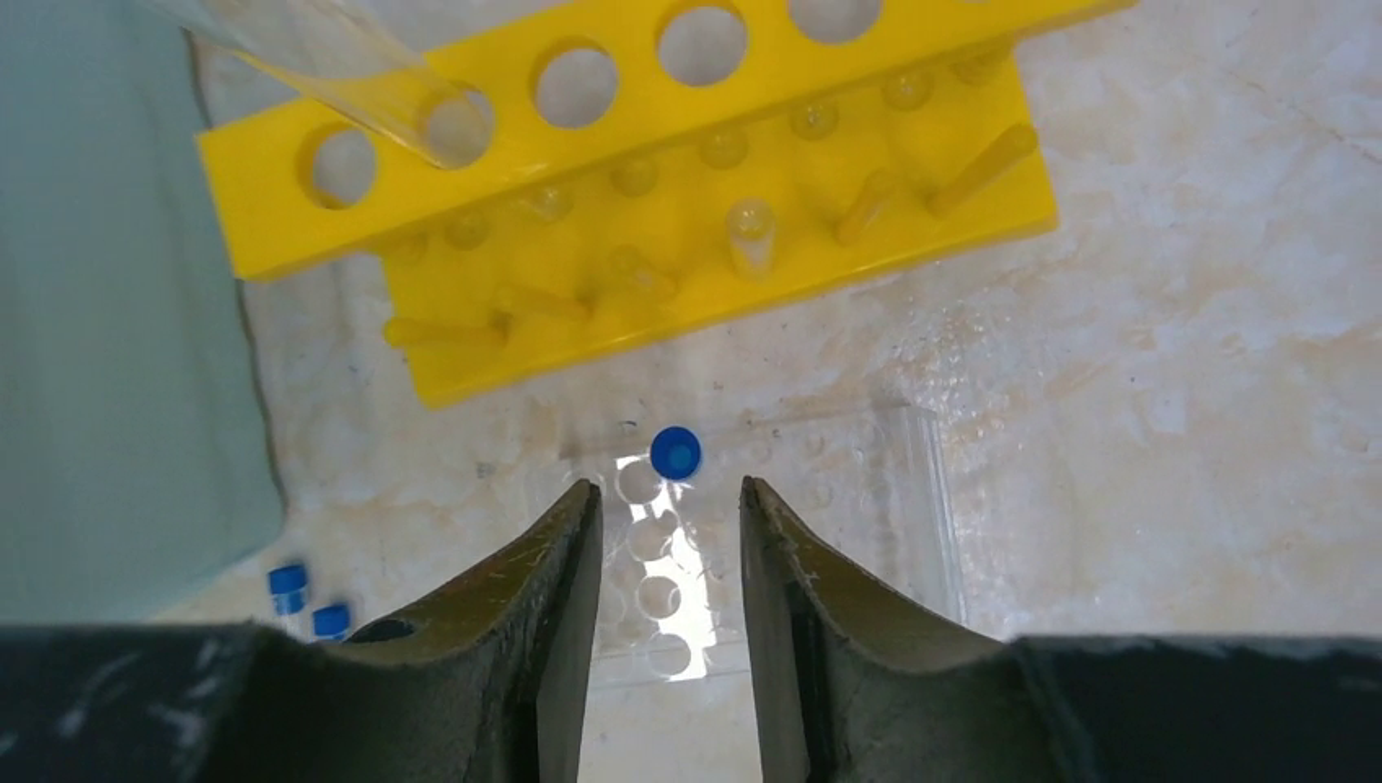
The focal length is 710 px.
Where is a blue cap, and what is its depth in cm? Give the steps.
Pixel: (673, 452)
Edges: (676, 426), (676, 480)
Size in pixels = 480 − 426 = 54 px
Actual size ≈ 1.3 cm
Distance from the camera = focal length × actual size / size in pixels = 710 × 1.3 / 54 = 17.1 cm
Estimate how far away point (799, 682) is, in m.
0.071
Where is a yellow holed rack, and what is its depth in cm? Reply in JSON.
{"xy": [567, 224], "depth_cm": 24.6}
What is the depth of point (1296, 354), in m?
0.234
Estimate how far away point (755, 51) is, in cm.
16.1
